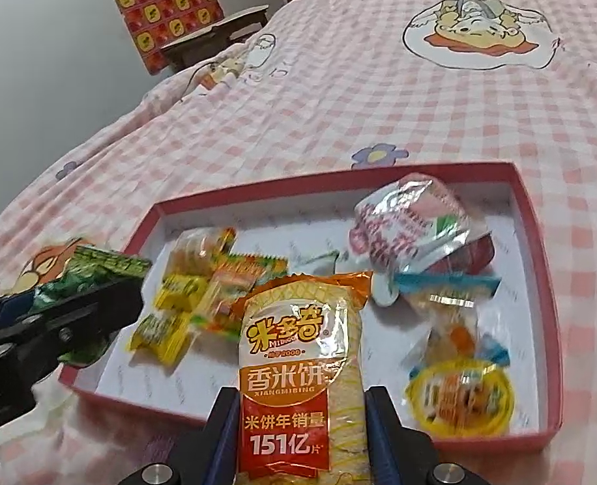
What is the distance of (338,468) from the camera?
9.1 cm

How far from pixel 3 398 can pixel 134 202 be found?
13.85 inches

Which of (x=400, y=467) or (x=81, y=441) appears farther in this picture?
(x=81, y=441)

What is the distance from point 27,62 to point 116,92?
0.535 meters

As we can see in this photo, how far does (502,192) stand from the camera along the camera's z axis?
238 millimetres

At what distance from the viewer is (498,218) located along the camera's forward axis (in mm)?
236

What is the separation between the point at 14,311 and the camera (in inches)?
5.78

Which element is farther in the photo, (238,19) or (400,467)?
(238,19)

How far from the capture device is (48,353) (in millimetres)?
102

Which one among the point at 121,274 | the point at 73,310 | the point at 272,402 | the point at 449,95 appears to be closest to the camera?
the point at 272,402

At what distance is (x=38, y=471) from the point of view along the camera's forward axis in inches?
7.68

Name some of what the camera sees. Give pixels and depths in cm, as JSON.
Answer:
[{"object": "orange rice-cracker packet", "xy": [298, 431], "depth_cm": 9.7}, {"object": "red tray", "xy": [543, 275], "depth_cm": 17.0}]

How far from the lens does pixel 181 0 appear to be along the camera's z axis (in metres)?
2.146

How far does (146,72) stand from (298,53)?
1.683 meters

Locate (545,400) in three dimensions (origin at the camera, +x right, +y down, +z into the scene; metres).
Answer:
(0.108, 0.065, 0.141)

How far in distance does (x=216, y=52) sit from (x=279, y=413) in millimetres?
2334

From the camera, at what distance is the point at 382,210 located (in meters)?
0.234

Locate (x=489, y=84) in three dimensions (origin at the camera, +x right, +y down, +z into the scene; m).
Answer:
(0.229, -0.200, 0.425)
